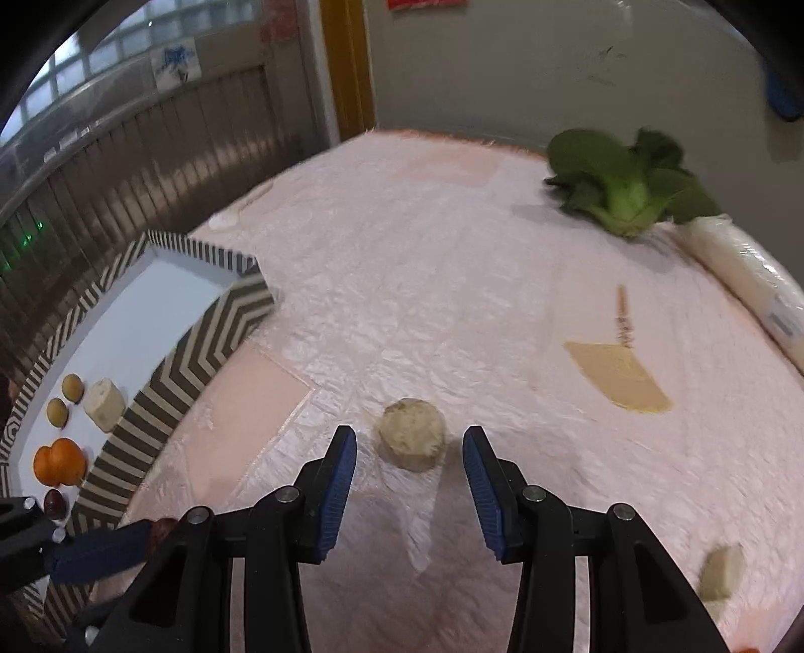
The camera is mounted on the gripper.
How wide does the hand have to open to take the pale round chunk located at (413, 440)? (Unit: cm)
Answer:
roughly 2.9 centimeters
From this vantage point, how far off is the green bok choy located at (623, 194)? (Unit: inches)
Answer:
roughly 7.5 inches
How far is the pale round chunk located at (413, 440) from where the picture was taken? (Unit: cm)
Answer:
roughly 11.5 centimeters
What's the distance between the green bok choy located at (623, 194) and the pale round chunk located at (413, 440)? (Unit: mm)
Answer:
roughly 266 millimeters
